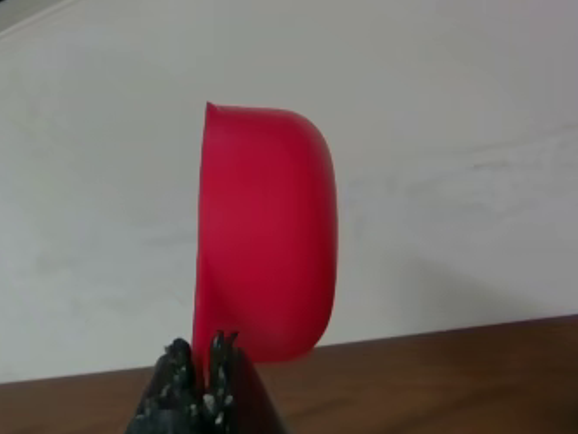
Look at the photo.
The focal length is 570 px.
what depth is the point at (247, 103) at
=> I'd say 0.422 meters.
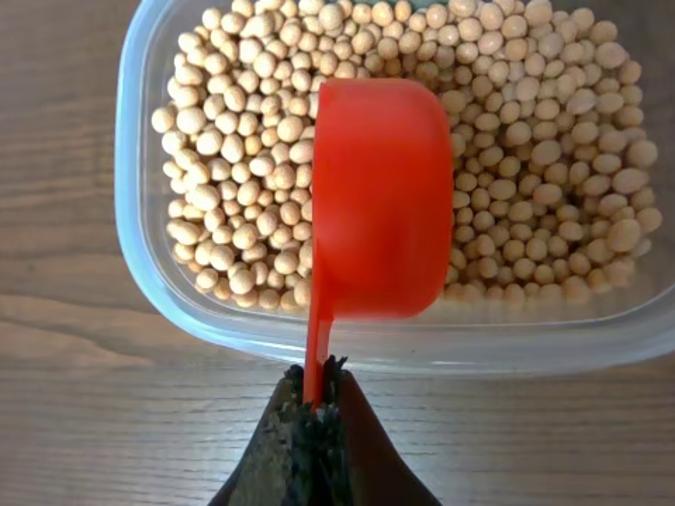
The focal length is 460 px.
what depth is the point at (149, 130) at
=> I'd say 0.130 meters.
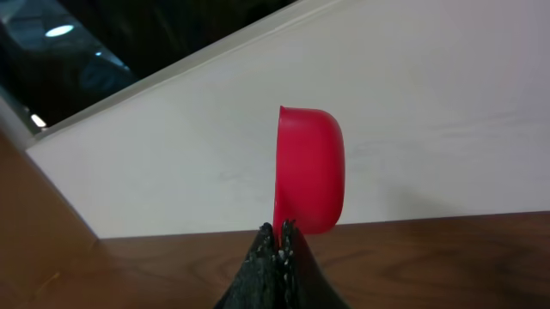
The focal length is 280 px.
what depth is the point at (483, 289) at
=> I'd say 0.327 meters.
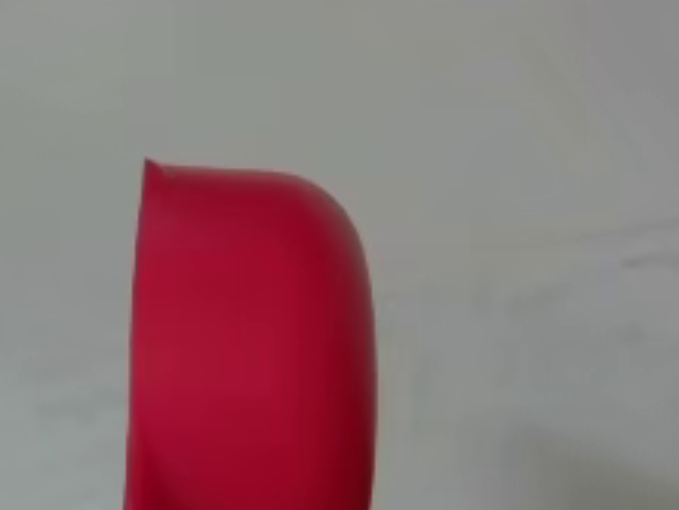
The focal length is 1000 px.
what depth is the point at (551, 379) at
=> I'd say 0.459 meters.
